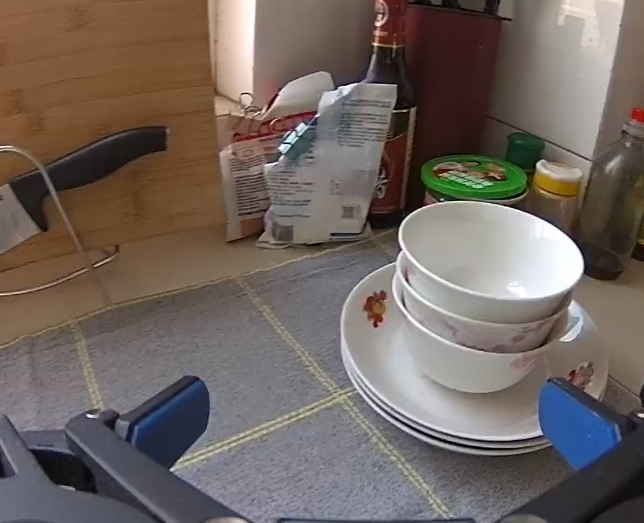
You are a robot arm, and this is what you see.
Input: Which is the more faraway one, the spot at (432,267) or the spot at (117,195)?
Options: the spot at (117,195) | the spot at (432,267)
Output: the spot at (117,195)
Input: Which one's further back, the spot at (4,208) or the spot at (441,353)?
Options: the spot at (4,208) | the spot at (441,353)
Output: the spot at (4,208)
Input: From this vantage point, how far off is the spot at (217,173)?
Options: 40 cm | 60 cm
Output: 40 cm
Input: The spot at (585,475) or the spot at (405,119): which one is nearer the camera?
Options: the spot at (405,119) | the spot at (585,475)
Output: the spot at (585,475)
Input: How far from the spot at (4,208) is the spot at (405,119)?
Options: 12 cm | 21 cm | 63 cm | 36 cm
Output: 36 cm
